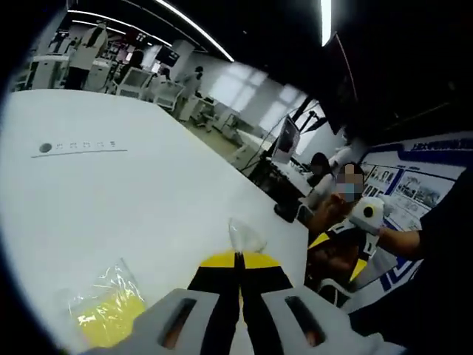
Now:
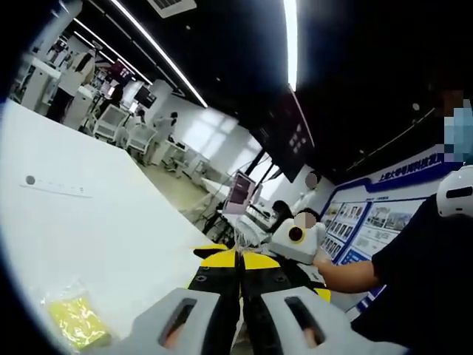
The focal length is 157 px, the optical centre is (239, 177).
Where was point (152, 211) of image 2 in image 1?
[198, 159]
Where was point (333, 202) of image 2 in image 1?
[365, 163]
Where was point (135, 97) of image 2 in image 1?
[156, 59]
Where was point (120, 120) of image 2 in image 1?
[143, 81]
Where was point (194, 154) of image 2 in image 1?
[224, 108]
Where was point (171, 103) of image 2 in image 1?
[195, 59]
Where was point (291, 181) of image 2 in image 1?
[335, 133]
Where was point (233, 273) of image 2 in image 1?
on the gripper
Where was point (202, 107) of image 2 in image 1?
[228, 62]
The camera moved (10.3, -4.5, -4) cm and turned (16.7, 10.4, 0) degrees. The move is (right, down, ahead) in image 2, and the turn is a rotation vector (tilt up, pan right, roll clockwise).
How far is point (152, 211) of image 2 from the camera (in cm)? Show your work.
Same point in image 1: (198, 159)
Lens distortion: too large to triangulate
Depth by eye ≈ 55.9 cm
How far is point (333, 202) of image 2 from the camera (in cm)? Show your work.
Same point in image 1: (365, 163)
Lens distortion: too large to triangulate
Depth by eye ≈ 352.6 cm
